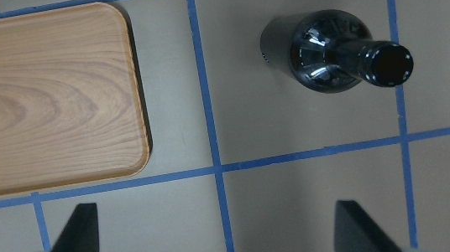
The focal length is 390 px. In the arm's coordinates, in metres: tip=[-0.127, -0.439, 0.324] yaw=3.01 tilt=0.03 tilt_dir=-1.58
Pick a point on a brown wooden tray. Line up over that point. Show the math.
Brown wooden tray: at (27, 105)
Where the gripper would land: (196, 96)
Error right in the image ≈ -0.216 m
Error up in the image ≈ -0.006 m
Image right, in the arm's axes = (cos(yaw), sin(yaw)) = (cos(3.01), sin(3.01)) = (-0.991, 0.131)
Image up, in the arm's axes = (-sin(yaw), cos(yaw)) = (-0.131, -0.991)
Move = error right × image right + error up × image up = -0.216 × (-0.991, 0.131) + (-0.006) × (-0.131, -0.991) = (0.215, -0.022) m
New position = tip + move = (-0.127, -0.439) + (0.215, -0.022) = (0.088, -0.461) m
Length of the move = √(0.215² + (-0.022)²) = 0.216 m
Lined up before the move (within 0.02 m)? 0.216 ≥ 0.02, so no
